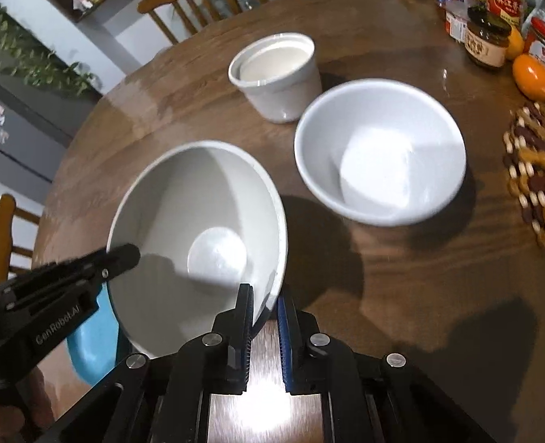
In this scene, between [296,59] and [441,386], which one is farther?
[296,59]

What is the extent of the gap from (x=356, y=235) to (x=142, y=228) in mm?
162

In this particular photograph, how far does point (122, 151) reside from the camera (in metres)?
0.344

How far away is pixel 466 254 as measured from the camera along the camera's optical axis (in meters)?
0.139

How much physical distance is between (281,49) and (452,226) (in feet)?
0.725

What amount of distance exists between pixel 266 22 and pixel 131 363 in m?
0.500

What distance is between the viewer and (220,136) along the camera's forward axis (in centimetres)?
26.2

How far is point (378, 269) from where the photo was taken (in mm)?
160

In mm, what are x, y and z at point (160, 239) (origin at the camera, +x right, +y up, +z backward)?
(-88, -14, -183)

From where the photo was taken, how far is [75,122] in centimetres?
96.1

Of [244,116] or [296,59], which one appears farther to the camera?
[244,116]

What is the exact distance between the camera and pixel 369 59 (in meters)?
0.234

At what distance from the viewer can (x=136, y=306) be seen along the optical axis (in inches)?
5.90

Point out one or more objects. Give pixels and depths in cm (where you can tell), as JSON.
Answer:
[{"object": "smaller white bowl", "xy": [380, 152], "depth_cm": 18.4}, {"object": "white ramekin", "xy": [277, 71]}]

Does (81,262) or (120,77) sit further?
(120,77)

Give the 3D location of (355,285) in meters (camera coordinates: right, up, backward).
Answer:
(0.058, -0.044, -0.162)

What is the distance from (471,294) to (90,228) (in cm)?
45.2

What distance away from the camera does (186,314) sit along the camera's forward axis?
0.165 meters
